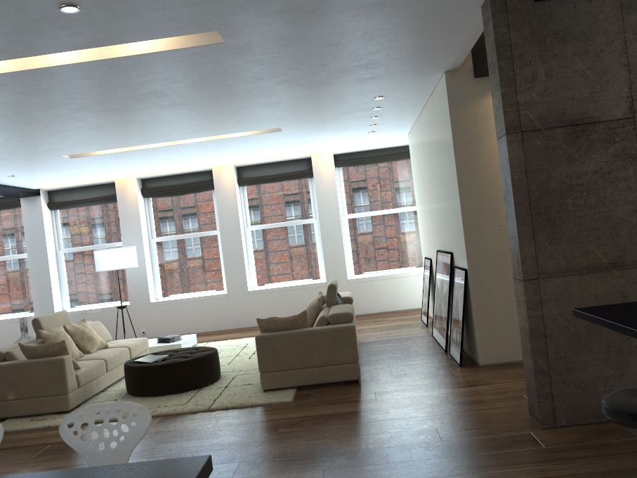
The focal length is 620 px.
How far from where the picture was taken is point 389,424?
4.75 meters

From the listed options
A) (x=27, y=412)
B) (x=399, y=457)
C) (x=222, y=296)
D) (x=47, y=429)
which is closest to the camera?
(x=399, y=457)

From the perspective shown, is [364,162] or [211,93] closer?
[211,93]

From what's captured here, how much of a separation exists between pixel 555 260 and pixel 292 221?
7827mm

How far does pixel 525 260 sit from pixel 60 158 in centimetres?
673

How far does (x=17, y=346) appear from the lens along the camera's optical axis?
22.5ft

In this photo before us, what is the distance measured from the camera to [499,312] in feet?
20.6

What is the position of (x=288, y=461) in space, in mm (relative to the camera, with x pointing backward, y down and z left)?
(-4214, 1506, 205)

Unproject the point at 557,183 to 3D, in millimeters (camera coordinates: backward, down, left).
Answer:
(-4238, -375, -1628)

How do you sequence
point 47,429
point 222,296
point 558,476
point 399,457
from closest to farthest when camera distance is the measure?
point 558,476 → point 399,457 → point 47,429 → point 222,296

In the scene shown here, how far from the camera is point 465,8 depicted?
4.50m

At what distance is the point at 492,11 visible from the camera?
14.0 ft

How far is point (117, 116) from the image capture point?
653cm

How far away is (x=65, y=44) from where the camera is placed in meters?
4.26

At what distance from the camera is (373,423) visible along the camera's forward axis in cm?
483

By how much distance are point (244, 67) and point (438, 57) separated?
180cm

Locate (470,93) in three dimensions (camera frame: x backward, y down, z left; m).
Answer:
(-6.29, -1.46, -1.53)

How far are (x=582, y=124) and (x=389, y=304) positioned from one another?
7.38 m

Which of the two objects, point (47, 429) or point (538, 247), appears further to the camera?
point (47, 429)

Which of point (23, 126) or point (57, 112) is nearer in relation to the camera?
point (57, 112)

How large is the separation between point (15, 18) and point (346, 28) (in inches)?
87.5

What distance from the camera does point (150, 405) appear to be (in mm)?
6197

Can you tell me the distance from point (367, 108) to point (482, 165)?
196 cm
